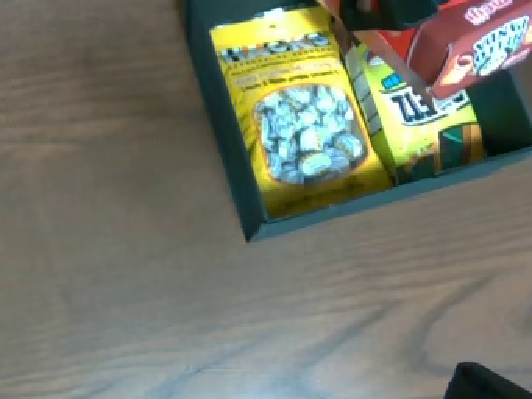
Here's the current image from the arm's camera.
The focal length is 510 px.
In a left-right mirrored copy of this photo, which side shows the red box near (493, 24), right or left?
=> Left
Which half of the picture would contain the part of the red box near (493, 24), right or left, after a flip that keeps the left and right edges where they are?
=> Right
